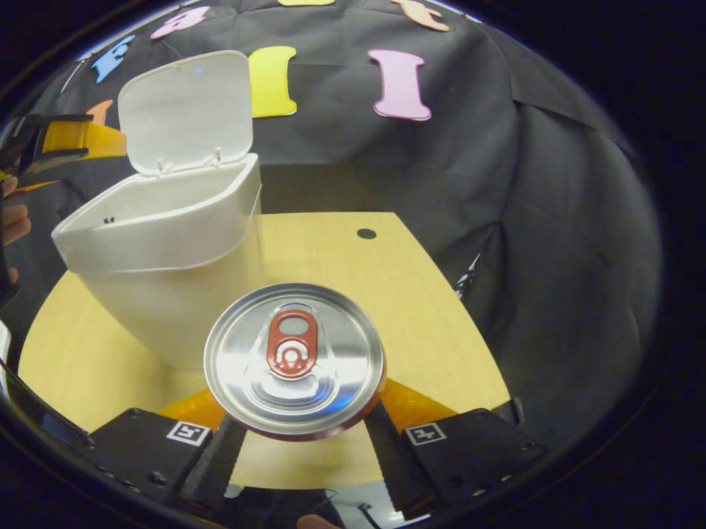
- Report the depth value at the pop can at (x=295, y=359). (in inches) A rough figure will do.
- 3 in
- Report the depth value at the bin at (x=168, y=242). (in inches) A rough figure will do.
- 5 in
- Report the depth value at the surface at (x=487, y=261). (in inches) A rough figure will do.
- 32 in
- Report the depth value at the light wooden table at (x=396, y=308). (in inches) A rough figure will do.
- 17 in
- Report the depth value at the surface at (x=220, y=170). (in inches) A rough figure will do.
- 9 in
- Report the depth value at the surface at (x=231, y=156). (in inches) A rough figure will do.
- 10 in
